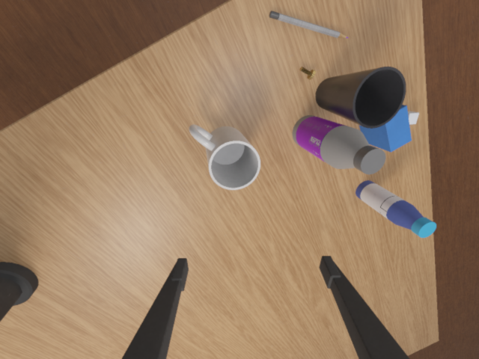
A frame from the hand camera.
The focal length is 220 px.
- gripper nearer the mug at (x=230, y=158) vs the bottle at (x=394, y=209): mug
- fingertips to the cup at (x=370, y=98) along approach axis (inches): 9.3
- jaw tips to point (x=188, y=143) forward along the gripper's pointing direction (inches): 9.8
- required TCP move to reach the bolt (inches): right: 4.0, up: 3.5, forward: 10.9
- lens-to-pencil distance (inches): 12.0
- the box at (x=390, y=132) fingertip range (inches): 12.9
- TCP to the bottle at (x=337, y=144) along tool axis (inches): 6.4
- side shift to align with the bottle at (x=337, y=144) (inches): right: 4.5
